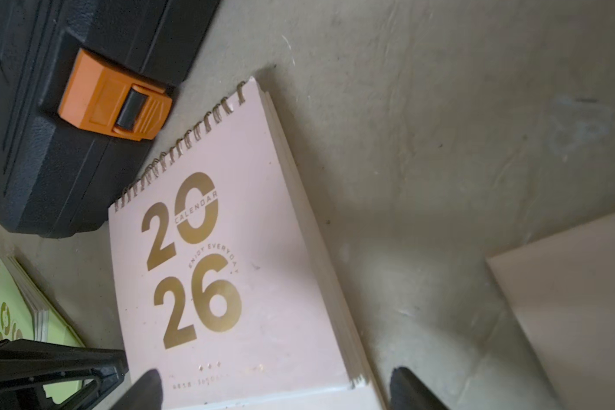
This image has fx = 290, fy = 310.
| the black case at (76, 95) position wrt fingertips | 10.7 cm to the left; 7.4 cm up; 10.3 cm forward |
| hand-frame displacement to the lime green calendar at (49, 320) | 22.5 cm to the left; 12.5 cm down; 15.2 cm forward |
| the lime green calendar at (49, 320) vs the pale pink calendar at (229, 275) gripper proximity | The pale pink calendar |
